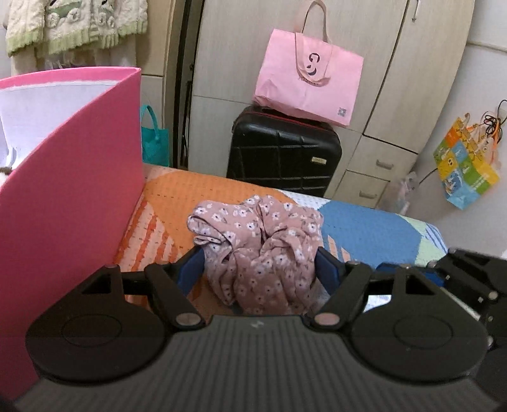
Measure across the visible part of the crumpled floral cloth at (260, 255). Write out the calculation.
Physical size ≈ 6.3 cm
Edges: (204, 255), (315, 255)
Size in pixels = 315 − 204 = 111 px
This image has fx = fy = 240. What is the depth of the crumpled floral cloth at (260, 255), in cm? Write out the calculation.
Depth = focal length × physical size ÷ size in pixels = 240 × 6.3 ÷ 111 = 13.6 cm
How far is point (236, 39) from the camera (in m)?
0.68
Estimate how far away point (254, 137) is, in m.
0.69
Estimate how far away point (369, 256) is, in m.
0.20
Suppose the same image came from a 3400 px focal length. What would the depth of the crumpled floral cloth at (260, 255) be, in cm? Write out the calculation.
Depth = focal length × physical size ÷ size in pixels = 3400 × 6.3 ÷ 111 = 193.0 cm
